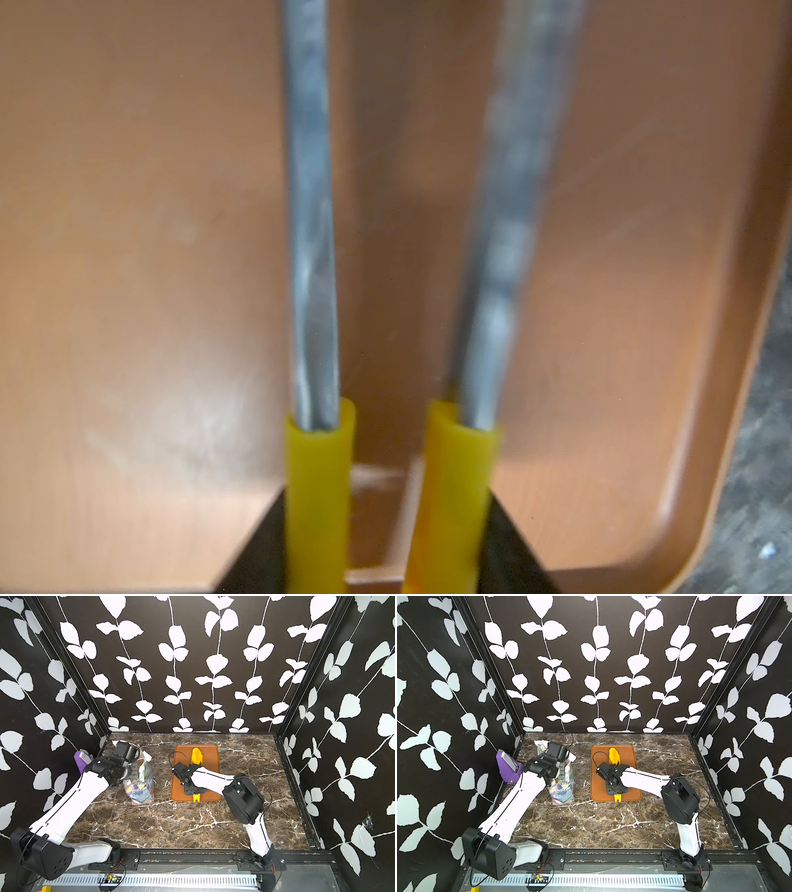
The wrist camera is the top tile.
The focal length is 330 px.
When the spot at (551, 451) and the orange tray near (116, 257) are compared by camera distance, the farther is the spot at (551, 451).
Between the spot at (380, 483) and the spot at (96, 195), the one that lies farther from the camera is the spot at (380, 483).
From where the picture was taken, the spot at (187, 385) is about 97 millimeters away.
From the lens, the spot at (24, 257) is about 85 millimeters away.
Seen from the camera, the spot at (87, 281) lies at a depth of 88 millimeters.
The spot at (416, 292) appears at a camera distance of 106 millimeters.
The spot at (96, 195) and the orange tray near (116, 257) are 15 millimeters apart.
